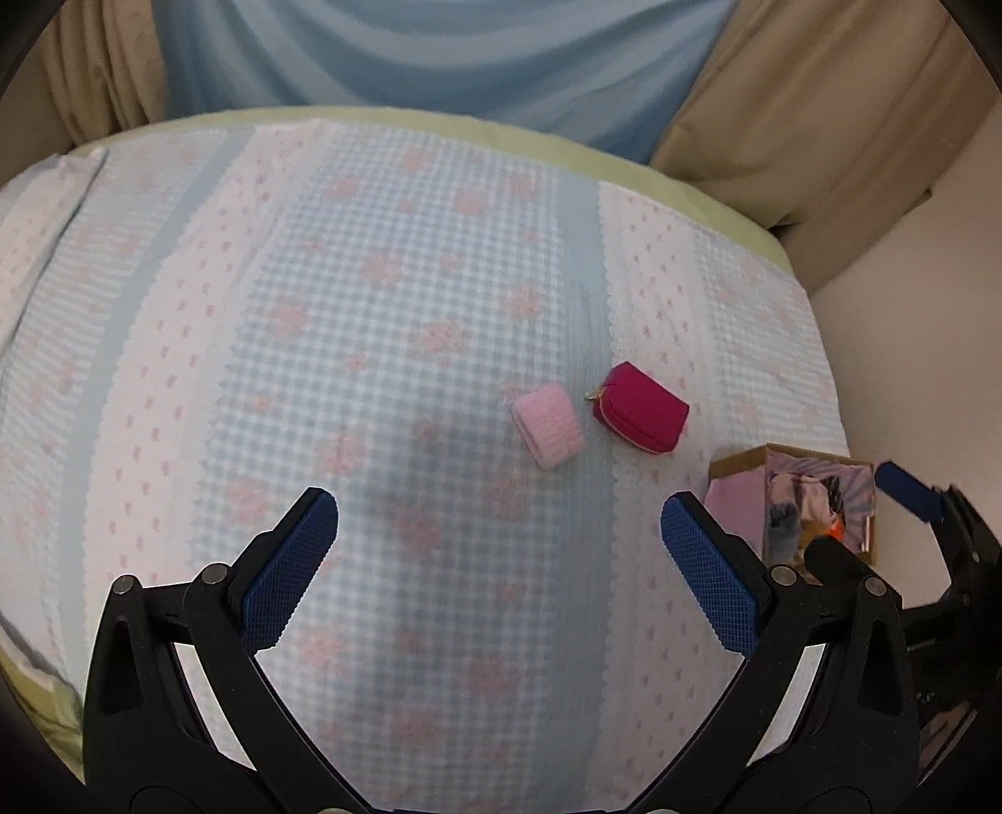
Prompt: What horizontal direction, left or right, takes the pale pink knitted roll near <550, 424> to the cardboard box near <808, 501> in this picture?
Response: Right

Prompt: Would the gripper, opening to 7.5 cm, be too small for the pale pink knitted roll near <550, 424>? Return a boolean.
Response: False

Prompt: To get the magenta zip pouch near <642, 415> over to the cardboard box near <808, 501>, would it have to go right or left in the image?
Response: Right

